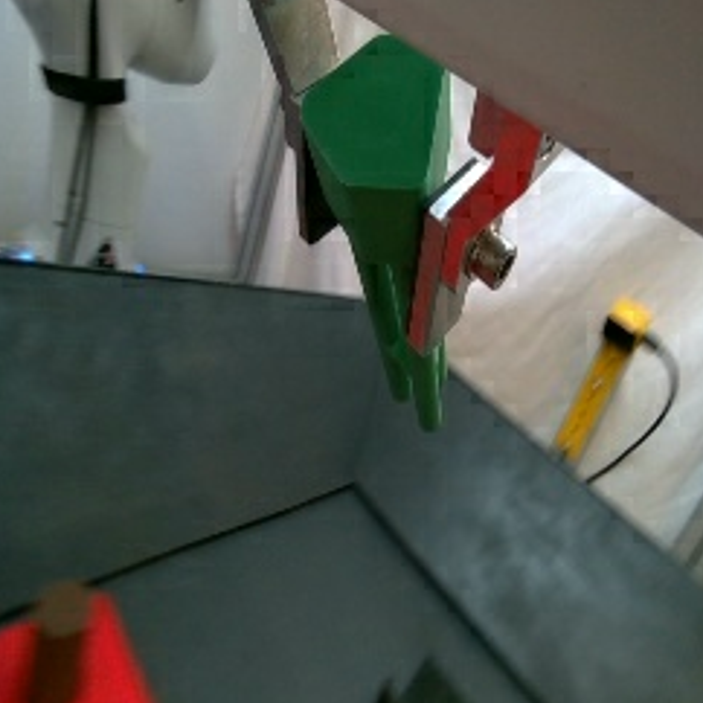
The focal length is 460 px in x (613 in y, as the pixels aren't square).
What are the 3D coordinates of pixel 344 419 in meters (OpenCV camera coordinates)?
(-0.010, 0.073, 0.650)

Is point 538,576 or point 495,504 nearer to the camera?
point 538,576

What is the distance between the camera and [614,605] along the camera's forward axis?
518mm

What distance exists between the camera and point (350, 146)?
0.120 metres

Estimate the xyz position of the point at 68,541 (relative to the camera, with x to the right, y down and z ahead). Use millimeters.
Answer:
(-236, 119, 371)

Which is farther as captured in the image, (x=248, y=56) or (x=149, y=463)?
(x=248, y=56)

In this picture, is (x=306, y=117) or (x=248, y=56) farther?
(x=248, y=56)

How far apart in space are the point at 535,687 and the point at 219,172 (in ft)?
3.123

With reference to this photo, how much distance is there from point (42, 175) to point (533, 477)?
2.942 feet

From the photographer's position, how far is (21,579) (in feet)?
1.127

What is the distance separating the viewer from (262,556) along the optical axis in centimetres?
49.0

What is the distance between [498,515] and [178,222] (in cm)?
80.8

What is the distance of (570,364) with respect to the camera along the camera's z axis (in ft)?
2.230

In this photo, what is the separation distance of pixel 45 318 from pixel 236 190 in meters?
0.761

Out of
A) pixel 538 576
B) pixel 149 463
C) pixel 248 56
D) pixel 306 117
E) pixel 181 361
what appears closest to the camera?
pixel 306 117

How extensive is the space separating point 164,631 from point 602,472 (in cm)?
59.9

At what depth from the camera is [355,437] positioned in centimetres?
66.5

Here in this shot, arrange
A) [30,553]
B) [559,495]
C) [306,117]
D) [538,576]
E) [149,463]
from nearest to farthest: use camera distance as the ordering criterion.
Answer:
[306,117] < [30,553] < [149,463] < [538,576] < [559,495]

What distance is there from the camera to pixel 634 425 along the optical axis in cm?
63.8

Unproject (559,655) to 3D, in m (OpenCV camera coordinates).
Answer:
(0.233, 0.256, 0.506)

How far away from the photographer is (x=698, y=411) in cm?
59.3

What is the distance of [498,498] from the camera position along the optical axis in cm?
59.9

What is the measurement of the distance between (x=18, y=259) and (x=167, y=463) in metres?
0.184
